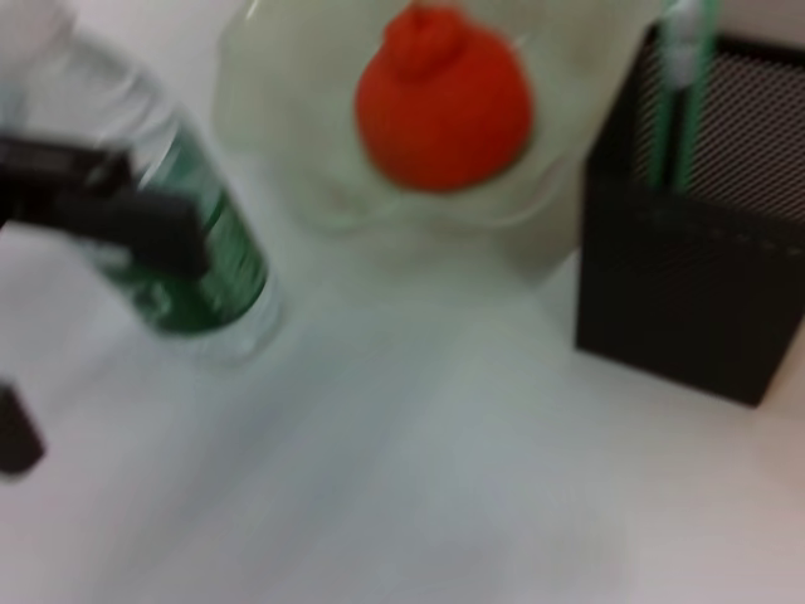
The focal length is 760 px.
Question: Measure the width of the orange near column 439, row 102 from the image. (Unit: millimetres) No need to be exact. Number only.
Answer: 80

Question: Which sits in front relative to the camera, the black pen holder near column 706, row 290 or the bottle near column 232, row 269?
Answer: black pen holder

